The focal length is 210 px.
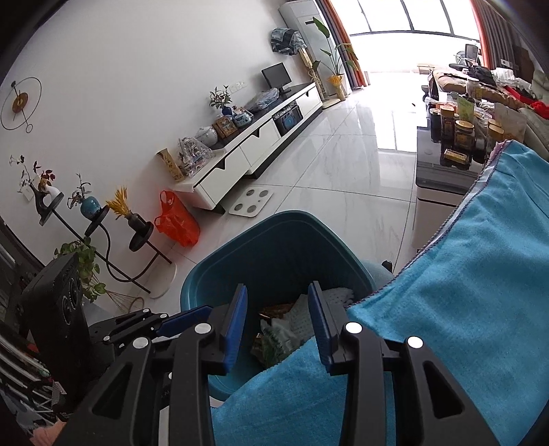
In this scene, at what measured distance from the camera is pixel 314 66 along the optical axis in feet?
6.989

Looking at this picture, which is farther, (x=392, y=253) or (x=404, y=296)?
(x=392, y=253)

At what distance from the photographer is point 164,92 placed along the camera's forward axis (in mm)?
1229

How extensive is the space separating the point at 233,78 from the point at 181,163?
1090 mm

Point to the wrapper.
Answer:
(274, 339)

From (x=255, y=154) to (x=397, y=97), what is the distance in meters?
2.137

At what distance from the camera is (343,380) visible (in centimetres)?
9.0

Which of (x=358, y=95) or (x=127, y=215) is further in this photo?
(x=358, y=95)

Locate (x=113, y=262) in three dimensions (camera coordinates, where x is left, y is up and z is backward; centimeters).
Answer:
(124.7, -19.1, -124.8)

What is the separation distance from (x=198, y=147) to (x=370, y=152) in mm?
1346

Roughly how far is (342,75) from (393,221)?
2579 millimetres

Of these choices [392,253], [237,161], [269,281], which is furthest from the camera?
[237,161]

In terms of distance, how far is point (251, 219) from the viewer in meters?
1.416

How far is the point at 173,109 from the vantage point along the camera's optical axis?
4.415ft

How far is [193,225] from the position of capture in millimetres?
1538

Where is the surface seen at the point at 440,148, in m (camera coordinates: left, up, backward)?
(-0.724, 0.396, -0.657)

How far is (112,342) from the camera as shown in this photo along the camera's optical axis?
119mm

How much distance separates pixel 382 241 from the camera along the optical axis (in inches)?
36.92
